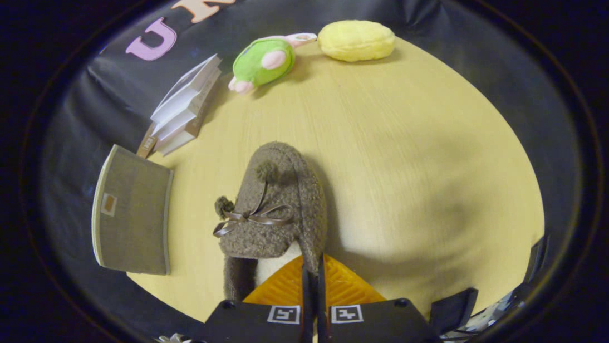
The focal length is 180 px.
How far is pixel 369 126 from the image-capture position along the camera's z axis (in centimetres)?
23.0

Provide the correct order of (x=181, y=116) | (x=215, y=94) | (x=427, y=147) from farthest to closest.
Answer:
(x=215, y=94) > (x=181, y=116) > (x=427, y=147)

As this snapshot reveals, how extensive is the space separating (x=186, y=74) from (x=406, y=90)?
65.5 cm

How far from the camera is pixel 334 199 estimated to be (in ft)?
0.679

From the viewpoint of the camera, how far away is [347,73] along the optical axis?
295 millimetres

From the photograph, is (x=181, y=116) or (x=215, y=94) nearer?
(x=181, y=116)

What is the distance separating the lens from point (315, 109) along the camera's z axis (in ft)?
0.911

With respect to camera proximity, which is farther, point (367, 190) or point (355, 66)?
point (355, 66)

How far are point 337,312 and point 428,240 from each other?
5.90 inches

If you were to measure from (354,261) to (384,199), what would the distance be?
8.6 cm

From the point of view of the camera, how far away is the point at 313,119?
0.270m

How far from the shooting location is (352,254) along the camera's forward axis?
6.82 inches

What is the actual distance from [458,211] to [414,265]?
0.086 metres

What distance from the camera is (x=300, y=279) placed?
0.331 feet

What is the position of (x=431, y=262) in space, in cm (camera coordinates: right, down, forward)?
(13.5, 10.9, 13.7)

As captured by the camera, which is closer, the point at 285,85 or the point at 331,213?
the point at 331,213

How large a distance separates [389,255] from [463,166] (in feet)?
0.511

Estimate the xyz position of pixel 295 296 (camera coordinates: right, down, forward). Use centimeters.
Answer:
(-0.6, 8.1, 8.1)

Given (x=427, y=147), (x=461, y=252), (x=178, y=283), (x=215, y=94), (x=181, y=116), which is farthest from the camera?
(x=215, y=94)

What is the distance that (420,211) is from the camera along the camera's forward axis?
6.52 inches

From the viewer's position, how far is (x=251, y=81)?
1.081 feet

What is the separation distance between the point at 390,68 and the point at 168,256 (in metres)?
0.640

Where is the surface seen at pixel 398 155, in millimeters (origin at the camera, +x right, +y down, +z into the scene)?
(113, -24, 200)
